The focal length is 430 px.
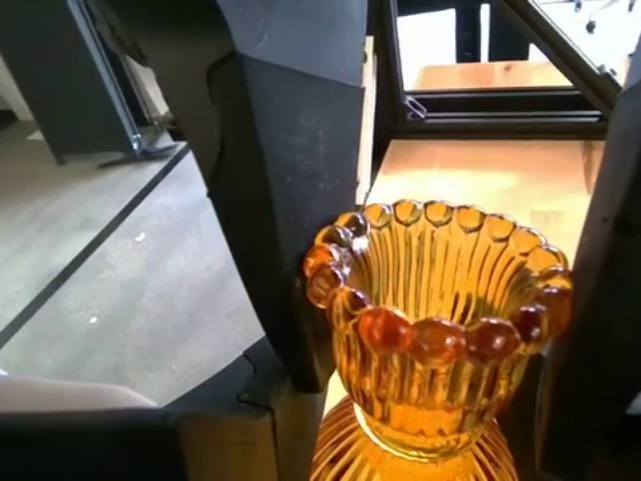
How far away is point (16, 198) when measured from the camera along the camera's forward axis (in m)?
2.237

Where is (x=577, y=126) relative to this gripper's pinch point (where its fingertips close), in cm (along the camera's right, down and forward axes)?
(19.8, -11.7, 24.3)

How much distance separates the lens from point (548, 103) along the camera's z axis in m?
0.386

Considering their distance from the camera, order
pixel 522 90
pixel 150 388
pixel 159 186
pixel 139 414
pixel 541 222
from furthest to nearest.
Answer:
1. pixel 159 186
2. pixel 150 388
3. pixel 522 90
4. pixel 541 222
5. pixel 139 414

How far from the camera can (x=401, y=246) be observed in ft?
0.276

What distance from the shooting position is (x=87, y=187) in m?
2.169

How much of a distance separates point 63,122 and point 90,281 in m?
1.274

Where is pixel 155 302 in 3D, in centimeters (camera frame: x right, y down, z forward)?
(-54.3, 20.7, 151.5)

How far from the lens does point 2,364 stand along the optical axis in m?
1.471

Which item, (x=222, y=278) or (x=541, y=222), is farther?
(x=222, y=278)

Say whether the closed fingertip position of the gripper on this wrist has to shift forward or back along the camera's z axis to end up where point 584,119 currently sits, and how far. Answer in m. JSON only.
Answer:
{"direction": "forward", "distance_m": 0.245}

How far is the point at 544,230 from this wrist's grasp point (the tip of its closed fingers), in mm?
226

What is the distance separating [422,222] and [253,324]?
4.311 feet

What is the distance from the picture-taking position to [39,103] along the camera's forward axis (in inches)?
96.43

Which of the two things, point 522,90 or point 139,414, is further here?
point 522,90

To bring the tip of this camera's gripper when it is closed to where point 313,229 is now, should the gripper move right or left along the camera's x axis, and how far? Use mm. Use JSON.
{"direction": "left", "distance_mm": 24}

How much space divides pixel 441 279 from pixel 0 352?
5.921 feet

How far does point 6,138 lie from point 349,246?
10.963 ft

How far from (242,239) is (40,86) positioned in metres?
2.821

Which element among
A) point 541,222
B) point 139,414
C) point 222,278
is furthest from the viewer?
point 222,278

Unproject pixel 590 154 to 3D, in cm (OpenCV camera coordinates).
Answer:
(22.0, -7.0, 33.1)

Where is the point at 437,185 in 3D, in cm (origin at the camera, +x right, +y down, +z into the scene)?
(9.6, -4.5, 34.7)

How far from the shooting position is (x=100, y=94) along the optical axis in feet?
7.711

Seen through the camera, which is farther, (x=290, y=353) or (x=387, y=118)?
(x=387, y=118)

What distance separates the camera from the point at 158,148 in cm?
229.7

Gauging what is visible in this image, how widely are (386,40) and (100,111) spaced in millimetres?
2418

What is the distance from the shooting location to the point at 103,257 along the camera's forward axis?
1753mm
